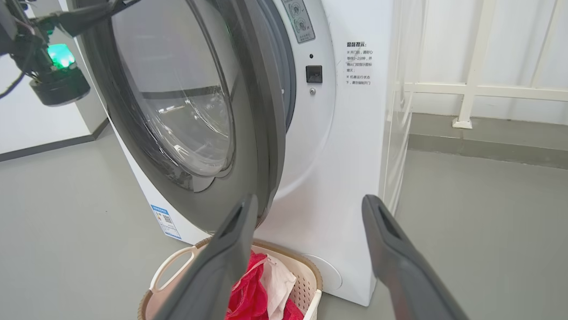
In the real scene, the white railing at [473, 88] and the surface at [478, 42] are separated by 16.0 centimetres, point to point.
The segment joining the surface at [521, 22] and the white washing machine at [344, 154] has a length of 100.7 centimetres.
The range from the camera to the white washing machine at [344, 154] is 35.2 centimetres.
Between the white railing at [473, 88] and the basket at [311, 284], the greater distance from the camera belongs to the white railing.
